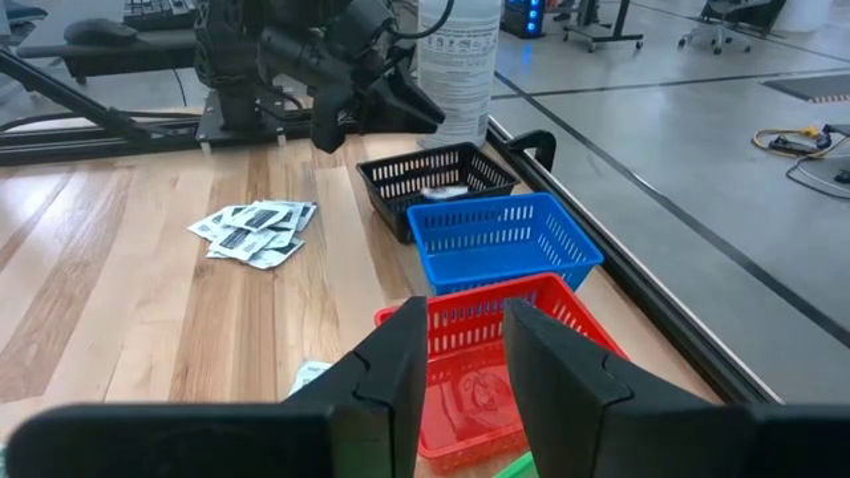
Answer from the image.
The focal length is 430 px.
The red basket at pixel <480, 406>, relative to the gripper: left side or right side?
right
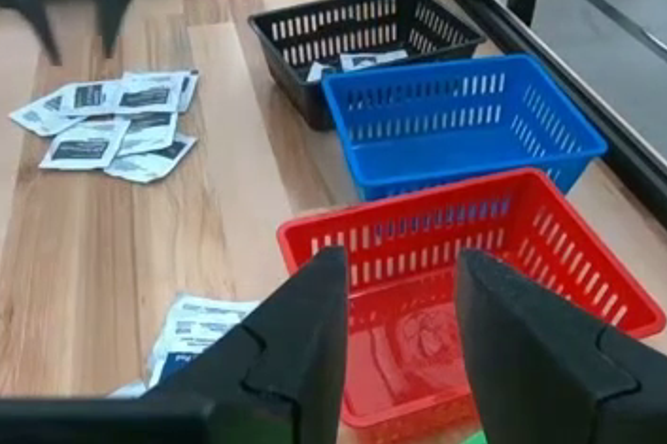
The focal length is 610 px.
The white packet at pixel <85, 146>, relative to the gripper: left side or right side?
left
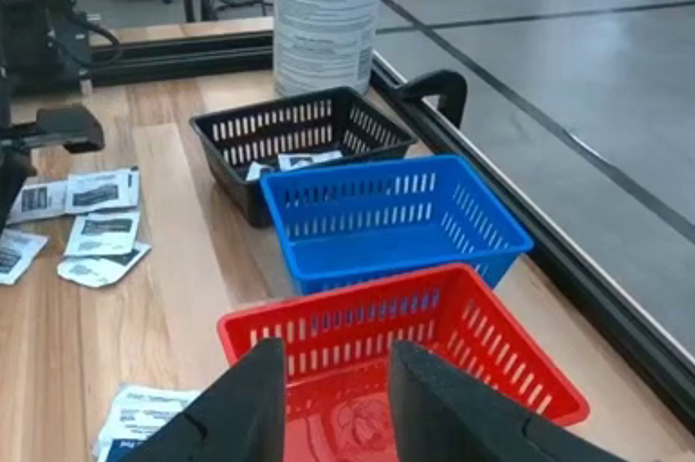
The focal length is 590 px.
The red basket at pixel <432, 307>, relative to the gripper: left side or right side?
right
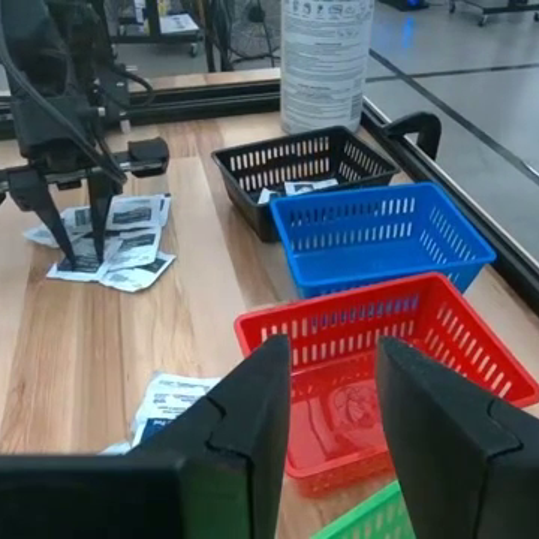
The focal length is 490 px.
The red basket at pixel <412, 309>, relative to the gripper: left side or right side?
right
